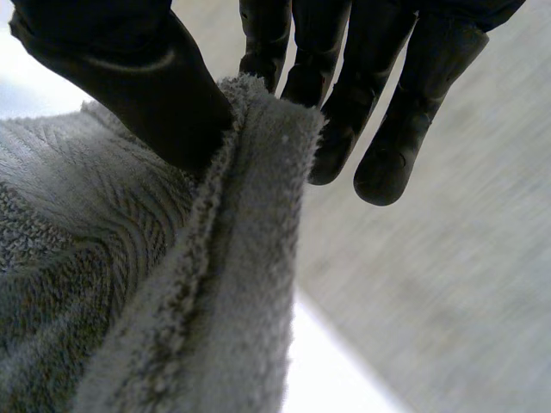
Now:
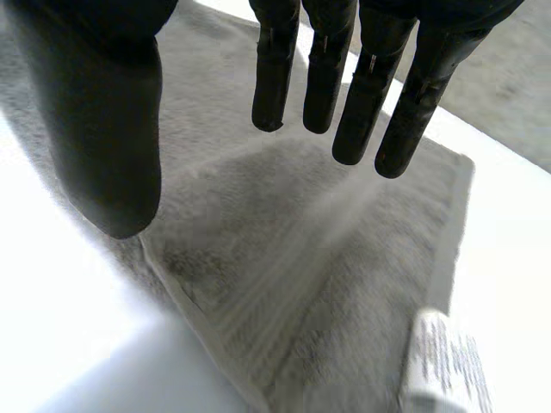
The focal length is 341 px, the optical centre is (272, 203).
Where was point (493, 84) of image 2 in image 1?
[310, 257]
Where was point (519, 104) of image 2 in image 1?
[329, 282]
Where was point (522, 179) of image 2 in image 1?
[306, 378]
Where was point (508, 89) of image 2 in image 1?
[321, 266]
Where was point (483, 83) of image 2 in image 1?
[303, 253]
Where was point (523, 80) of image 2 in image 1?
[333, 261]
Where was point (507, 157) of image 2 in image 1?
[308, 339]
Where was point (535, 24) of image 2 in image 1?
[344, 216]
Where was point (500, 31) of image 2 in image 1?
[319, 211]
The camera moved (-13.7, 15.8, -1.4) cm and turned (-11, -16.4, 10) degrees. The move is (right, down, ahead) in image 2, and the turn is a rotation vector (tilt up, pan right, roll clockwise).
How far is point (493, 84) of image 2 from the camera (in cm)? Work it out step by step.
Same point in image 1: (310, 257)
Lens distortion: small
Corrected for the turn = (310, 257) rotated by (11, 16.4, -10) degrees = (418, 176)
Parallax in y = 176 - 84 = 92 px
Pixels from centre = 176 - 203 = -27 px
Depth = (focal length * move down - pixels from centre * move ahead) / parallax = (341 * 15.8 - (-27) * (-1.4)) / 92 = (5387.8 - 37.8) / 92 = 5350 / 92 = 58.2 cm
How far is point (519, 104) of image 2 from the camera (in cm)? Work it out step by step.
Same point in image 1: (329, 282)
Lens distortion: small
Corrected for the turn = (329, 282) rotated by (11, 16.4, -10) degrees = (443, 199)
Parallax in y = 199 - 104 = 95 px
Pixels from centre = 199 - 203 = -4 px
Depth = (focal length * move down - pixels from centre * move ahead) / parallax = (341 * 15.8 - (-4) * (-1.4)) / 95 = (5387.8 - 5.6) / 95 = 5382.2 / 95 = 56.7 cm
